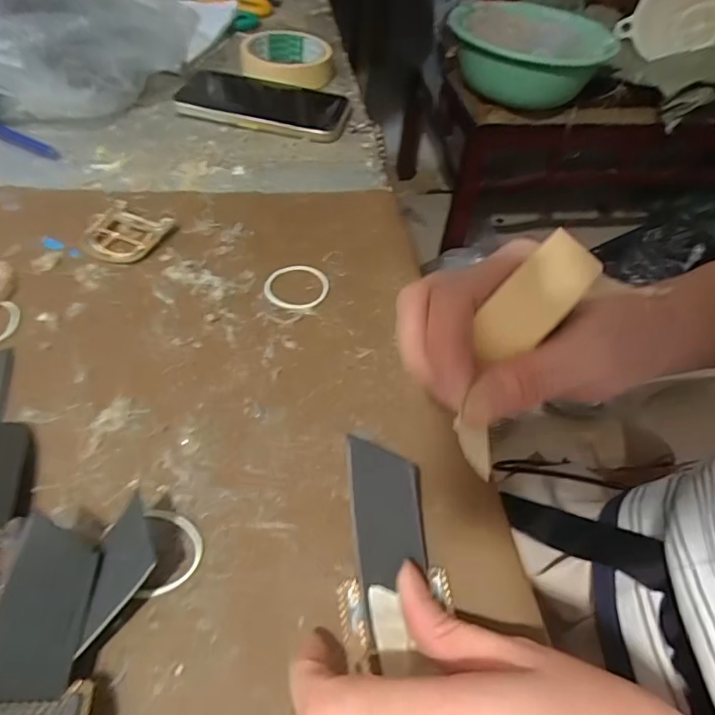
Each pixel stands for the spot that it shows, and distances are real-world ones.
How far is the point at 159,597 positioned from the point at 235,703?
0.05 metres

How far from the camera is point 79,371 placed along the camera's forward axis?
28.4cm

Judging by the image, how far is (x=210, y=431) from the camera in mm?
267

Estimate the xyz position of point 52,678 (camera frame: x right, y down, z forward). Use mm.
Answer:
(-108, 114, 182)

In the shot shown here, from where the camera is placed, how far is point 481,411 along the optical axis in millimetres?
191

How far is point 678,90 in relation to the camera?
98.1 cm

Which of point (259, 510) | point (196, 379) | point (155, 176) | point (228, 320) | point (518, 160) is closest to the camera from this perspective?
point (259, 510)

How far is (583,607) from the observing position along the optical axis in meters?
0.34

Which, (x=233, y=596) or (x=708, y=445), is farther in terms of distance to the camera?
(x=708, y=445)

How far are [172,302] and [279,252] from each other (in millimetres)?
81

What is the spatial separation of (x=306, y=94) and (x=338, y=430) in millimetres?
385

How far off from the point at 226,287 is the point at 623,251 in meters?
1.25

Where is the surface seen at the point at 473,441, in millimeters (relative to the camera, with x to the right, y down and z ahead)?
(43, 31, 191)

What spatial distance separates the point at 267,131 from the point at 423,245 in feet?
4.18

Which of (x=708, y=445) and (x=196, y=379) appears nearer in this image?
(x=196, y=379)

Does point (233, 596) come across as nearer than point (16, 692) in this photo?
No

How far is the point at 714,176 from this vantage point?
131.8cm

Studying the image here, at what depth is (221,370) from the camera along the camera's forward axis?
294mm

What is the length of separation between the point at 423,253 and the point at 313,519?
5.049 feet

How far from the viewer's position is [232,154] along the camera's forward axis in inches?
17.39

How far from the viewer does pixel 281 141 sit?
1.499 ft

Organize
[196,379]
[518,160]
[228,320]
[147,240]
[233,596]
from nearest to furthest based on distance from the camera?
1. [233,596]
2. [196,379]
3. [228,320]
4. [147,240]
5. [518,160]

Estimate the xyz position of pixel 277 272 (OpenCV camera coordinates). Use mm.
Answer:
(-54, -58, 346)
